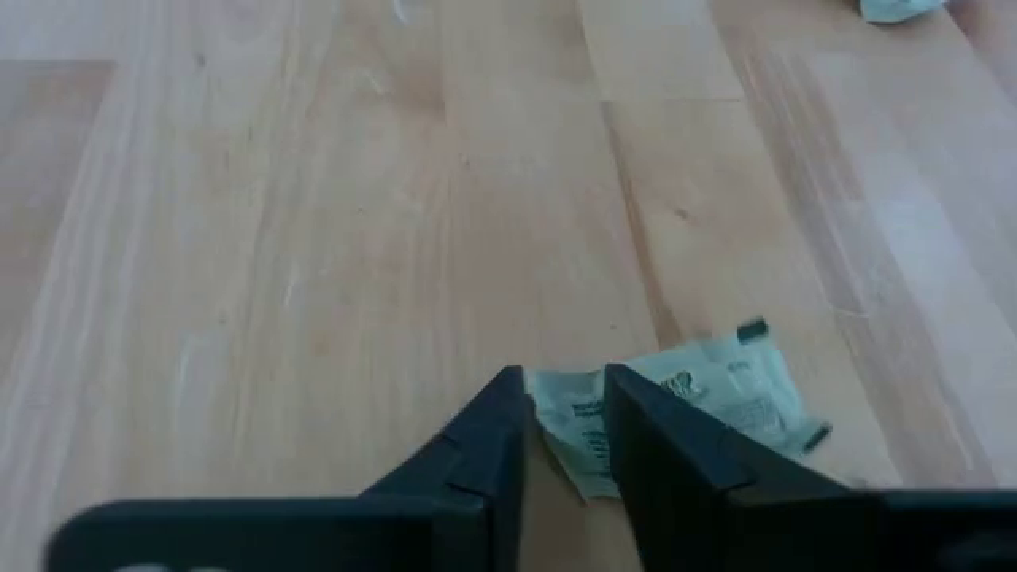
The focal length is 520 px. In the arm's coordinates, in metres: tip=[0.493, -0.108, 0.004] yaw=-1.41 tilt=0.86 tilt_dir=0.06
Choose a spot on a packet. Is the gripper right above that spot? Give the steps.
Packet: pixel (574, 432)
Going straight down, the gripper lands at: (557, 386)
Error right in the picture ~ 0.002 m
Error up in the picture ~ -0.011 m
Picture right, in the arm's axes = (cos(yaw), sin(yaw)) = (cos(-1.41), sin(-1.41)) = (0.160, -0.987)
Picture up, in the arm's axes = (-sin(yaw), cos(yaw)) = (0.987, 0.160)
Move = error right * picture right + error up * picture up = 0.002 * (0.160, -0.987) + (-0.011) * (0.987, 0.160) = (-0.011, -0.004) m
Target = tip + move = (0.493, -0.108) + (-0.011, -0.004) = (0.482, -0.112) m
Length of the move = sqrt((-0.011)**2 + (-0.004)**2) = 0.012 m
Lined up (within 0.02 m)? 0.012 < 0.02, so yes
